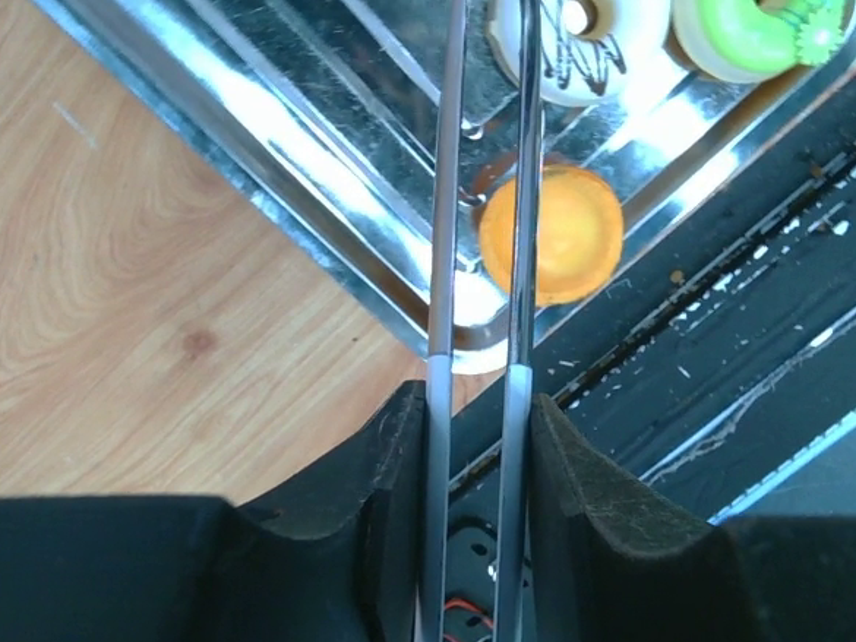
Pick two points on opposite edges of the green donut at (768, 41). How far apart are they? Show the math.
Actual size ≈ 5.5 cm
Edges: (700, 19), (842, 19)
Size in pixels = 842 − 700 = 142 px
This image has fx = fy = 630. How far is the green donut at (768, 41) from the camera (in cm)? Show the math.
Depth = focal length × actual size ÷ size in pixels = 630 × 5.5 ÷ 142 = 24.4 cm
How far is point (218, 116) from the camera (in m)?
0.26
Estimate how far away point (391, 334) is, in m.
0.31
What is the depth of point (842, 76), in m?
0.27
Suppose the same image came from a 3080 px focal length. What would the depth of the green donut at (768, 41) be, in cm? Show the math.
Depth = focal length × actual size ÷ size in pixels = 3080 × 5.5 ÷ 142 = 119.3 cm
